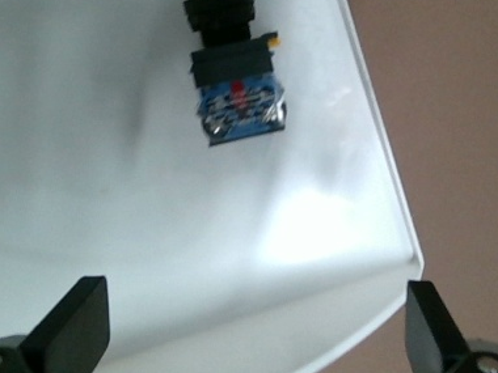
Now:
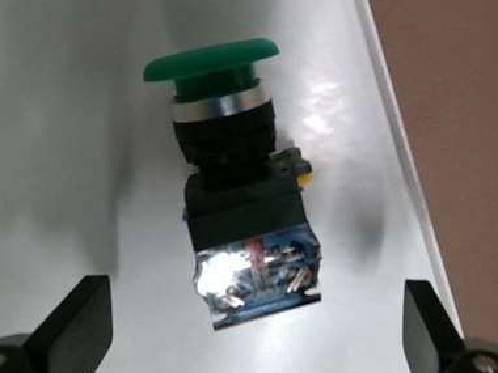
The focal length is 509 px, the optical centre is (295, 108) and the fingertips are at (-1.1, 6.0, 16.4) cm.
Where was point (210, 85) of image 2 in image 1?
out of view
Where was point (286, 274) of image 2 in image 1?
[260, 109]
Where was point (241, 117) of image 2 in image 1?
out of view
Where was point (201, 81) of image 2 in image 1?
out of view
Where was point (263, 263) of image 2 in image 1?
[242, 99]
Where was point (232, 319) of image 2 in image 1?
[222, 140]
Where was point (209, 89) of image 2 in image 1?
out of view
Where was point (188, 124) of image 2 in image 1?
[192, 0]
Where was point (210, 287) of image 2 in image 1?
[206, 115]
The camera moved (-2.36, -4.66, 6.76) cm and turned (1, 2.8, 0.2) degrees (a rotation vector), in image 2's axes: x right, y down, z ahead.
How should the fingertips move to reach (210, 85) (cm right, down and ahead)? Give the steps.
Match in image 1: out of view, so can't triangulate
Estimated depth: about 14.7 cm
Right of the camera = (x - centre x) * depth / focal length = (210 - 295) * 14.7 / 509 = -2.5 cm
Down from the camera = (y - centre y) * depth / focal length = (85 - 108) * 14.7 / 509 = -0.7 cm
Offset = (right, down, depth) - fingertips = (-2.5, -0.7, 14.7) - (-1.1, 6.0, 16.4) = (-1.4, -6.7, -1.7) cm
Between the fingers? no
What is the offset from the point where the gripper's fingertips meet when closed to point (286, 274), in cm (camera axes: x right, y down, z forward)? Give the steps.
Match in image 1: (260, 109)
Lens distortion: small
Without the rotation = (260, 109) rotated by (-1, -2.8, -0.2) degrees = (235, 118)
Parallax in y = 118 - 274 = -156 px
Pixels from centre = 118 - 108 = 10 px
Depth = (focal length * move down - pixels from centre * move ahead) / parallax = (509 * (-4.66) - 10 * 6.76) / (-156) = (-2371.94 - 67.6) / (-156) = -2439.54 / (-156) = 15.6 cm
Right of the camera = (x - centre x) * depth / focal length = (286 - 295) * 15.6 / 509 = -0.3 cm
Down from the camera = (y - centre y) * depth / focal length = (274 - 108) * 15.6 / 509 = 5.1 cm
Offset = (right, down, depth) - fingertips = (-0.3, 5.1, 15.6) - (-1.1, 6.0, 16.4) = (0.8, -0.9, -0.8) cm
Between the fingers? yes
